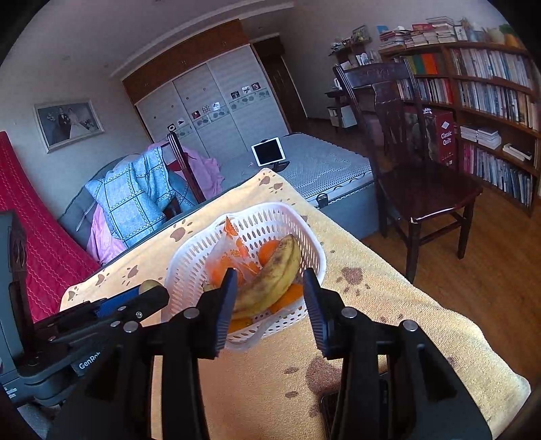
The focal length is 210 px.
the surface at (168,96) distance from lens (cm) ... 291.4
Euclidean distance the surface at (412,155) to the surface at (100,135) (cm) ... 310.9
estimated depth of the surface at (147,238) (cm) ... 49.9
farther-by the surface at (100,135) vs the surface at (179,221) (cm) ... 129.4
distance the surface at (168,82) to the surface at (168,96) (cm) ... 28.5
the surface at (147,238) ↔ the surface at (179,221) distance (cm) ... 10.4
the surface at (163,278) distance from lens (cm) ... 34.4
